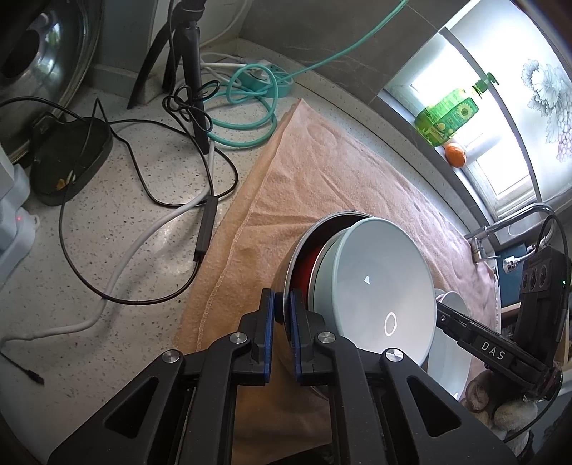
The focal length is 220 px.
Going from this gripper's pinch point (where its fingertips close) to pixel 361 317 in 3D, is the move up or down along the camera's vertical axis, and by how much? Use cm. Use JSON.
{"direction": "down", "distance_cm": 1.9}

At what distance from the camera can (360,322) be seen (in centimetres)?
13.2

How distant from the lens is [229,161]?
259mm

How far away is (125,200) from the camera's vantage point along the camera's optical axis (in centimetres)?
19.0

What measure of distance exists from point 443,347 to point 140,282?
1.329 ft

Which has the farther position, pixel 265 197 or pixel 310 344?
pixel 265 197

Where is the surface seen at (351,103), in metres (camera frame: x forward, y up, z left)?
(0.428, 0.314, -0.164)

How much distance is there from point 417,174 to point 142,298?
0.65 meters

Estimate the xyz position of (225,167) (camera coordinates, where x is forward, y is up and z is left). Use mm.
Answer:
(257, 86, 70)

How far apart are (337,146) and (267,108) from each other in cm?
13.9

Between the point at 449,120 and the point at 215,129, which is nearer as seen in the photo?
the point at 215,129

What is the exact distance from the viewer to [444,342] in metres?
0.24

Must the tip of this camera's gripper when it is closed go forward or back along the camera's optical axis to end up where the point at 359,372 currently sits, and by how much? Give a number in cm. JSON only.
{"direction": "back", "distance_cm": 7.3}

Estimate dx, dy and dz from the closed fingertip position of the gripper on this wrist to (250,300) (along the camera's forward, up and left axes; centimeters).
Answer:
(4.8, -1.8, 2.6)

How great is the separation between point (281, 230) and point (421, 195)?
34.5cm

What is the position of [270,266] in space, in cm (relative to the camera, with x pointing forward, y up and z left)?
(19.6, -2.6, 1.0)

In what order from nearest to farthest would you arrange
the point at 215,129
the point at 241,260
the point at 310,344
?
the point at 310,344 → the point at 241,260 → the point at 215,129

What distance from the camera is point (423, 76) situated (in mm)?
386

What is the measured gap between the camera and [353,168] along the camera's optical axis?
0.30 m

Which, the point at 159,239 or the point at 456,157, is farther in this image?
the point at 456,157

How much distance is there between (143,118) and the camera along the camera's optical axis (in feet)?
0.76

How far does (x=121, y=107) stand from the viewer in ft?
0.72

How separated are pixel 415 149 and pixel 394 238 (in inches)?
18.36

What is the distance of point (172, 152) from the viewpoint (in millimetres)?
233

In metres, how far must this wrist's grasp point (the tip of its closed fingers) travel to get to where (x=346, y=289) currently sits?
0.04

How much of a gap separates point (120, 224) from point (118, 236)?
14 millimetres

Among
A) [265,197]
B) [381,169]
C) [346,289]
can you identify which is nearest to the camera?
[346,289]
